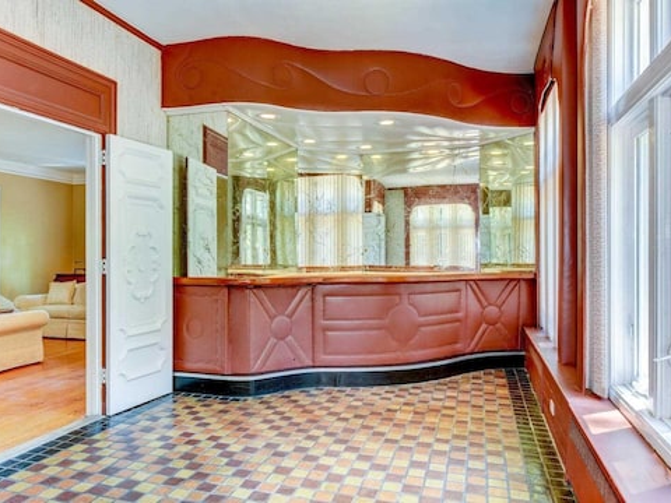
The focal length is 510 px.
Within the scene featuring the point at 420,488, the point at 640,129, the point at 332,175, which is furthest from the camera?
the point at 332,175

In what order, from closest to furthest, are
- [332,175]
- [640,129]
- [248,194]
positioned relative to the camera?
1. [640,129]
2. [248,194]
3. [332,175]

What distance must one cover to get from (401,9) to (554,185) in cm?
183

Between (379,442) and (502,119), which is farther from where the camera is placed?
(502,119)

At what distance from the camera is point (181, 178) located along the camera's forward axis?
4.36m

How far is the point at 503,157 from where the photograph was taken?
5.86 metres

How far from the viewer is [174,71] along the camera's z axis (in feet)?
14.0

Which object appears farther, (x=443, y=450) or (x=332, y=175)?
(x=332, y=175)

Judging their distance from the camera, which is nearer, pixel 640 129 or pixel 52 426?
pixel 640 129

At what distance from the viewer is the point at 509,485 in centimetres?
258

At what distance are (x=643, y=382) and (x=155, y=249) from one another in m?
3.31

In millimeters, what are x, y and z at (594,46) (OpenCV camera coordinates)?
(1211, -959, 2443)

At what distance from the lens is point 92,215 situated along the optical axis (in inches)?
140

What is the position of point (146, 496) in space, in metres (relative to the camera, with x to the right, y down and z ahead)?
(-0.91, 1.18, 2.38)

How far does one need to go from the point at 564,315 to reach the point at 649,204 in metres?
1.16

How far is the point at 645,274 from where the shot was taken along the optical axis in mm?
2221

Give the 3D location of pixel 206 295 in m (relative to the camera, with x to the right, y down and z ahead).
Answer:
(-1.09, 0.37, 4.20)

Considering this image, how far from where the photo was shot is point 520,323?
5.36m

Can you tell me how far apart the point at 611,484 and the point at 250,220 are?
3.99 metres

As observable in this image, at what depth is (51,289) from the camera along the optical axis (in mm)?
7605

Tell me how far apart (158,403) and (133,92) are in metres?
2.48

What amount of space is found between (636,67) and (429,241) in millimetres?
4269

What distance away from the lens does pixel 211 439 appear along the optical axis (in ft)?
10.4
